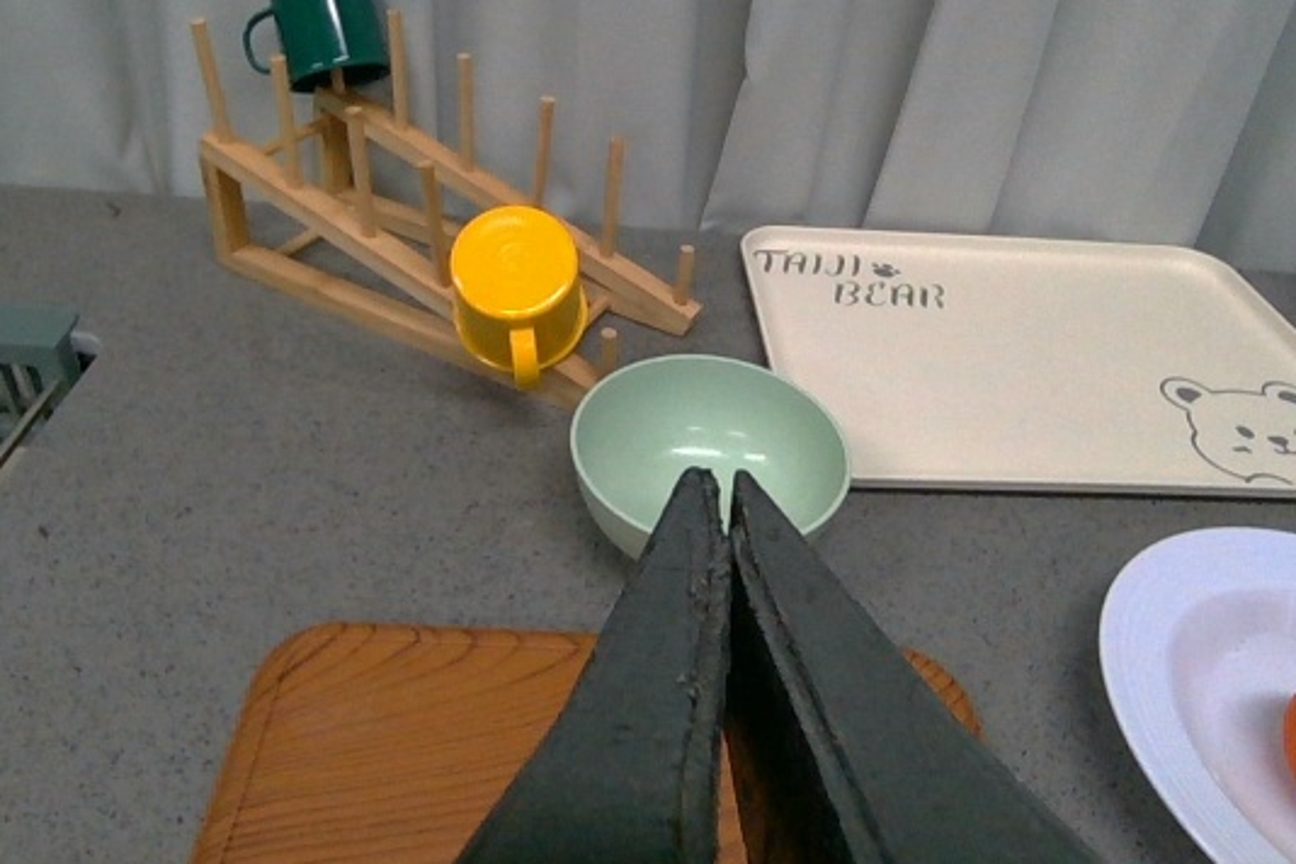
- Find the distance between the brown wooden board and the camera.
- 14.8 inches.
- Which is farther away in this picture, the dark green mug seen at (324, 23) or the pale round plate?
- The dark green mug.
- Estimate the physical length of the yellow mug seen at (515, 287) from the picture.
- 3.7 inches.
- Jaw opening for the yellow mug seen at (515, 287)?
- 2.7 inches.
